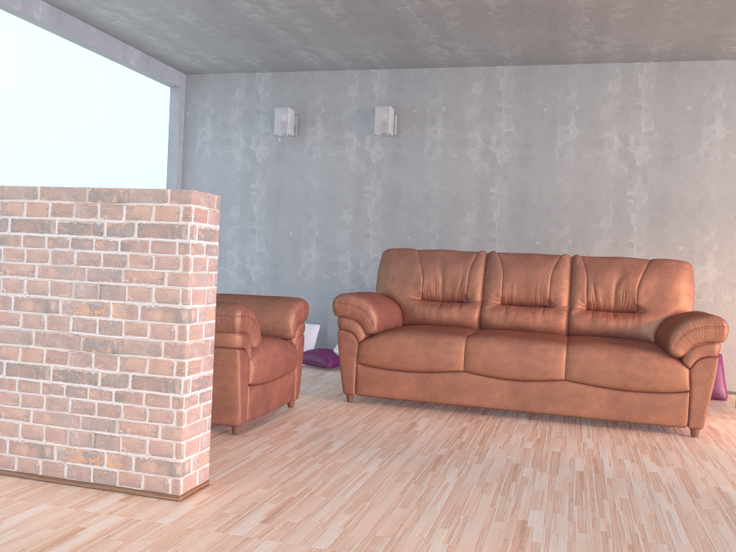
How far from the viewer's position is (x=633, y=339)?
4394mm

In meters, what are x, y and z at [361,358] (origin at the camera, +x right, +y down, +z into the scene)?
(-0.04, 0.49, 4.23)

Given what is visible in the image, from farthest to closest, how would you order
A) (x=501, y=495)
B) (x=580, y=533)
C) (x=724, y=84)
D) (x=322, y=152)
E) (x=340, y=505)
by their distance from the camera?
1. (x=322, y=152)
2. (x=724, y=84)
3. (x=501, y=495)
4. (x=340, y=505)
5. (x=580, y=533)

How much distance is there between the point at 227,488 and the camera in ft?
8.49

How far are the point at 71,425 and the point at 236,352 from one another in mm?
885

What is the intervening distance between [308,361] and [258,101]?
2.37 m

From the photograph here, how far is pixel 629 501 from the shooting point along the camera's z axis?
2.64m

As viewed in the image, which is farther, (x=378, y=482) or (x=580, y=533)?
(x=378, y=482)

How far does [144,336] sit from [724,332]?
9.50 ft

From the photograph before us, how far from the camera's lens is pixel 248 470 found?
2816mm

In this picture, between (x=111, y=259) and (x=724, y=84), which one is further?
(x=724, y=84)

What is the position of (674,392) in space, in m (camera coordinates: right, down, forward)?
(1.62, 0.62, 3.77)

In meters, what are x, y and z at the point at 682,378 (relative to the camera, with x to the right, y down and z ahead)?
(1.65, 0.54, 3.74)

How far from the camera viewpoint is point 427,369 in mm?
4127

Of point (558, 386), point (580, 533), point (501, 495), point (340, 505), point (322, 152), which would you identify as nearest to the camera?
point (580, 533)

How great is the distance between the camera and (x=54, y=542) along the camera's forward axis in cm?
204

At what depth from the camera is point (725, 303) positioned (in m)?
5.28

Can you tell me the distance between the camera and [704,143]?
532cm

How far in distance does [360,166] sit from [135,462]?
157 inches

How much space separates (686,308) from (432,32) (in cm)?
251

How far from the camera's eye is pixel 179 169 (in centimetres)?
649

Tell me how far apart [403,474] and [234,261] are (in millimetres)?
3879

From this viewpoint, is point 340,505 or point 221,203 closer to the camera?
point 340,505
